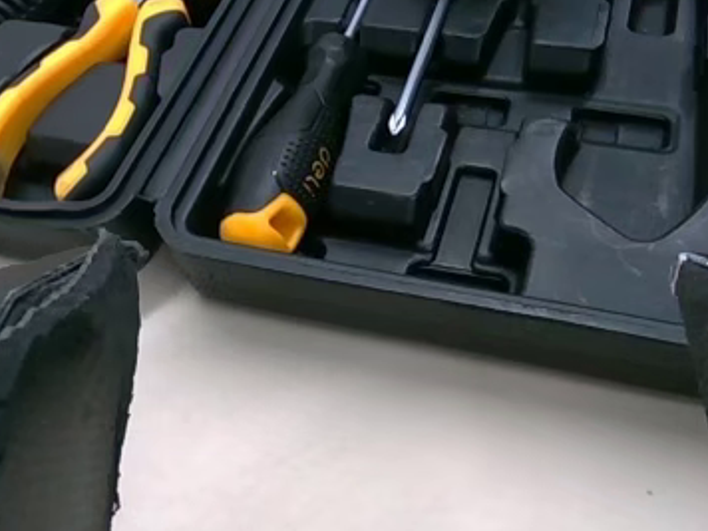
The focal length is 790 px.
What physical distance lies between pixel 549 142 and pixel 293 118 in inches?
2.82

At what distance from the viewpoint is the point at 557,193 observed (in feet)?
0.68

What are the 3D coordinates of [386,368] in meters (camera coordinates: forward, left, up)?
(0.205, -0.009, -0.027)

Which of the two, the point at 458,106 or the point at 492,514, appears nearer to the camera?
the point at 492,514

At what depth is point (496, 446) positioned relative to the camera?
0.608 feet

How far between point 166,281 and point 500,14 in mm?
134

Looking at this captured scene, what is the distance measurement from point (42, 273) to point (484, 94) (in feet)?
0.63

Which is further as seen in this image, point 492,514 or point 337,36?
point 337,36

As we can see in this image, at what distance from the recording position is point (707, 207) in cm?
19.8

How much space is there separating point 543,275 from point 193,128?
0.352 feet

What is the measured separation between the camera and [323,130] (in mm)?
223

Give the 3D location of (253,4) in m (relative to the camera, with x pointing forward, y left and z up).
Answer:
(0.257, 0.032, 0.083)

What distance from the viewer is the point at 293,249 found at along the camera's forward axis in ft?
0.69

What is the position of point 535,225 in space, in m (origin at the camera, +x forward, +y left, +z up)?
(0.200, -0.046, 0.010)

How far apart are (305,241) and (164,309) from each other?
0.05 m

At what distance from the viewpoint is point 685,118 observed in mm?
229

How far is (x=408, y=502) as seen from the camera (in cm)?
18.0

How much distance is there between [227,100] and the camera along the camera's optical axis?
0.23 meters

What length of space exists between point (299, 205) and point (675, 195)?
102 mm

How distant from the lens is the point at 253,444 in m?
0.20
